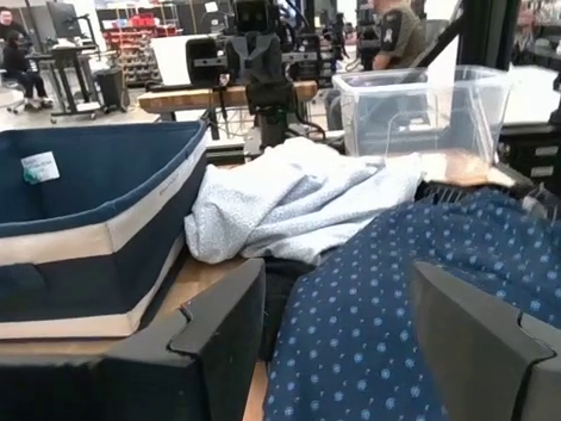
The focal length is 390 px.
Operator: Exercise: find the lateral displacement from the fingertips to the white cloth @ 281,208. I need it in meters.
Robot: Just about 0.036m left.
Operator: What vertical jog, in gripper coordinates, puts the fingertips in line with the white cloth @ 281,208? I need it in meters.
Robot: It's 0.079m down.
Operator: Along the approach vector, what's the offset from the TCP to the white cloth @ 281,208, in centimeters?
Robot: Estimated 30.7cm.
